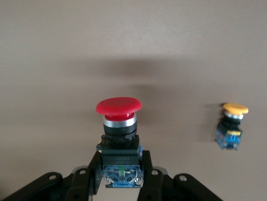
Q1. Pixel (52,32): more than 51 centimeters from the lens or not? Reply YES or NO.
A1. NO.

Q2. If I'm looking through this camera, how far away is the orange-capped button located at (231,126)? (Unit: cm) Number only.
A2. 28.5

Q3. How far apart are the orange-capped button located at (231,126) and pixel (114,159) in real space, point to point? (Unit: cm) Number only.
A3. 23.9

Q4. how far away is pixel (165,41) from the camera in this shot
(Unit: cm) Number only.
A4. 27.4

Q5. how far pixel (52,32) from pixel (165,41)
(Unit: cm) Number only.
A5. 19.5

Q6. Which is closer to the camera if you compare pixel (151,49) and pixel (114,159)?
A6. pixel (114,159)

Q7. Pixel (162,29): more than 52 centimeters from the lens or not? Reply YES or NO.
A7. NO.

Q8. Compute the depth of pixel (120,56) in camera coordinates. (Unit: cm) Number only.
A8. 28.4

